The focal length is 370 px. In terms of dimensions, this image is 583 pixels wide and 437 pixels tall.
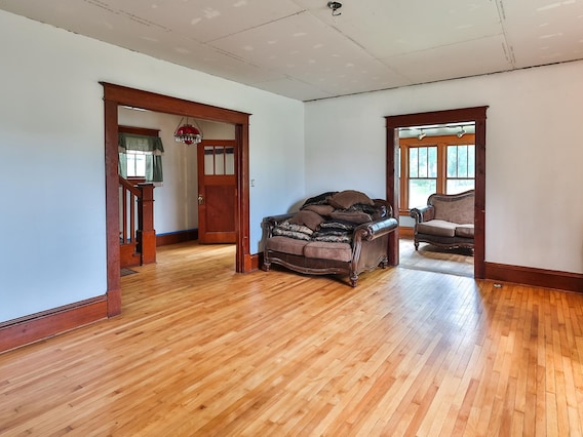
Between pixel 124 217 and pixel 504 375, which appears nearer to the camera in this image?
pixel 504 375

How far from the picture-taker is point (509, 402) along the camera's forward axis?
214cm

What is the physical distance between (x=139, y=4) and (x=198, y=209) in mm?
5089

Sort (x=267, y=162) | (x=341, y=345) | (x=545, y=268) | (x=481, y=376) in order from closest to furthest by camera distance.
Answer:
(x=481, y=376), (x=341, y=345), (x=545, y=268), (x=267, y=162)

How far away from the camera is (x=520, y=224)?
452cm

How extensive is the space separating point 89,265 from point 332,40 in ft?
9.95

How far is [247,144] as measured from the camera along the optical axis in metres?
5.11

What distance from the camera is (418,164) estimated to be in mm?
8762

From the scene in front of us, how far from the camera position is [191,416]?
2014 millimetres

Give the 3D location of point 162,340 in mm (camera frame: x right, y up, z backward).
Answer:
(-1048, -989, -3005)

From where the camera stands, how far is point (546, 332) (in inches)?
123

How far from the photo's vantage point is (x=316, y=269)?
4806 millimetres

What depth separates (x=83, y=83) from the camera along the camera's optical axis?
323cm

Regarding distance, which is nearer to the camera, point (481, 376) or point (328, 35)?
point (481, 376)

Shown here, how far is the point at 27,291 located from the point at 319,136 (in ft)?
14.6

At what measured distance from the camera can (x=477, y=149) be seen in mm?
4709

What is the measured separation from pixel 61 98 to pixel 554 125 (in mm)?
5037

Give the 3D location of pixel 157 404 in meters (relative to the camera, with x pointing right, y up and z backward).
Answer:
(-0.77, -1.07, -2.13)

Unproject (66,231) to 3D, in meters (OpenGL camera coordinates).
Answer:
(-1.95, -0.11, -3.19)

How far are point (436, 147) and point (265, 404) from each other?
768cm

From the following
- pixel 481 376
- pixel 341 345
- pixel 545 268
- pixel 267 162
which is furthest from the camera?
pixel 267 162

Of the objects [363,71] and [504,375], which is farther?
[363,71]

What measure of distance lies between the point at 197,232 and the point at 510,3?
22.3 feet
